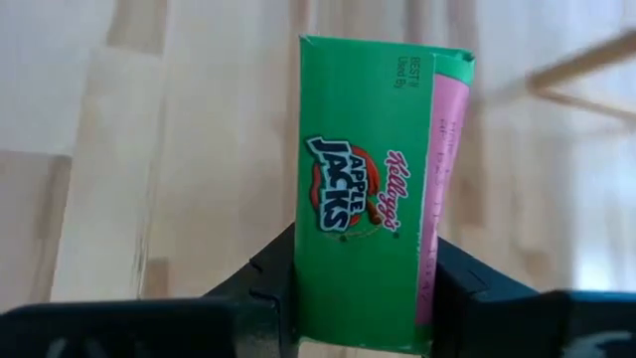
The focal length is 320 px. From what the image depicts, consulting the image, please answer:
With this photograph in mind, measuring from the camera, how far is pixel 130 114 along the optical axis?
0.20 meters

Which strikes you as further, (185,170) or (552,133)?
(552,133)

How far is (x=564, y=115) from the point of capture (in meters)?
0.36

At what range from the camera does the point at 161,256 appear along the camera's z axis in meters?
0.20

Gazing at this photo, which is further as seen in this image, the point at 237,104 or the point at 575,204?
the point at 575,204

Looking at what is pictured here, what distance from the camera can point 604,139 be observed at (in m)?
0.38

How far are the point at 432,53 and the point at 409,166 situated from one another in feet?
0.08

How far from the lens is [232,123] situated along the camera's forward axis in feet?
0.72

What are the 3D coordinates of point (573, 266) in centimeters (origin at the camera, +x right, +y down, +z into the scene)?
(26.2, 9.1, 33.3)

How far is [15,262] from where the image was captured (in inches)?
6.72

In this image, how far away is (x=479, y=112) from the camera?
0.31 meters

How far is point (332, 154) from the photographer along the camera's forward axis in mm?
73

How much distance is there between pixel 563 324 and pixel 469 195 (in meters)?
0.27

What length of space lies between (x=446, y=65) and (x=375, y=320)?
0.194ft

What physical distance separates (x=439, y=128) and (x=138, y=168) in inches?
7.42

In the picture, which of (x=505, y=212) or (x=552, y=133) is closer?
(x=505, y=212)

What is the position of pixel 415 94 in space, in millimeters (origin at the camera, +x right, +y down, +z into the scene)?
(20, -18, 70)

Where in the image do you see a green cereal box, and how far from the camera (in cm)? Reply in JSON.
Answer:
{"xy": [373, 189], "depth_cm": 7.2}
